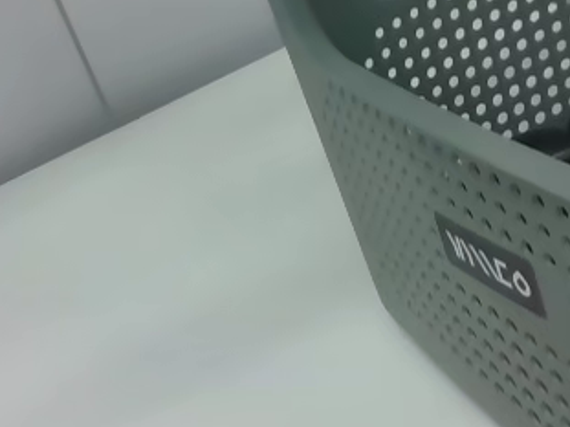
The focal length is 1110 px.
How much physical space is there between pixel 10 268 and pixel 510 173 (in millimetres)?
449

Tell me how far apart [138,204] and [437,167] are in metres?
0.37

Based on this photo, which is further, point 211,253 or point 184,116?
point 184,116

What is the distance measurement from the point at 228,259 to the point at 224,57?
0.31m

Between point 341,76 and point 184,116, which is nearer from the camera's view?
point 341,76

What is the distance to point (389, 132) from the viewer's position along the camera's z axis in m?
0.39

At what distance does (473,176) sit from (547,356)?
6.4cm

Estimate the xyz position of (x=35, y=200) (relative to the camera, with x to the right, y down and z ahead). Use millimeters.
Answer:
(-170, -9, 753)

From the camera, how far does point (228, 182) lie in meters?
0.68

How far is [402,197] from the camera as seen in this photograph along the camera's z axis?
409mm

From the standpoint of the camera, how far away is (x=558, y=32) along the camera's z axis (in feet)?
1.81

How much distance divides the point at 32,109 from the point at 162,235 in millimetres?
227

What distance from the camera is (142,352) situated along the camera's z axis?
559 mm

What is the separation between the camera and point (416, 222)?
0.40 m

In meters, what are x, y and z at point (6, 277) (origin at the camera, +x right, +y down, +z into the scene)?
(-0.170, 0.039, 0.675)

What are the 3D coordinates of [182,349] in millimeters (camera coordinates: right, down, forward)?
(-51, 68, 551)

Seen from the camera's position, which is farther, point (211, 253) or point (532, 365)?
point (211, 253)

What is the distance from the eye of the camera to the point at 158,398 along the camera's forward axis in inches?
20.62

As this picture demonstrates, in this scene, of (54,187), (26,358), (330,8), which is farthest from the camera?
(54,187)

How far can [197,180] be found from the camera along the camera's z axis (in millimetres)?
699

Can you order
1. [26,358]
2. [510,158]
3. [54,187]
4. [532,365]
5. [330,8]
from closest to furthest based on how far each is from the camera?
[510,158], [532,365], [330,8], [26,358], [54,187]

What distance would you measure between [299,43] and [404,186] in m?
0.07

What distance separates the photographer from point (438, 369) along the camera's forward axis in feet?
1.56
